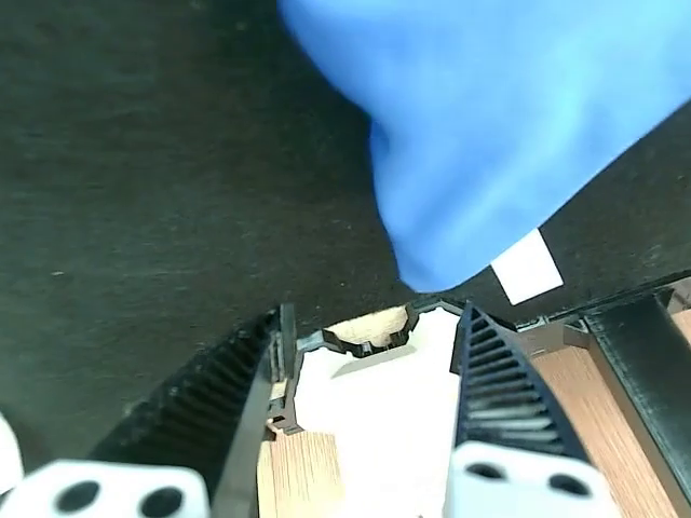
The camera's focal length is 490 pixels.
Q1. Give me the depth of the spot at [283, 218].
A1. About 0.186 metres

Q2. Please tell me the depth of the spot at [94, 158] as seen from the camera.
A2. About 0.148 metres

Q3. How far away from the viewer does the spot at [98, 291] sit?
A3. About 0.195 metres

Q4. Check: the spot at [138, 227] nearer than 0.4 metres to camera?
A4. Yes

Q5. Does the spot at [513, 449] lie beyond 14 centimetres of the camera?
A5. No

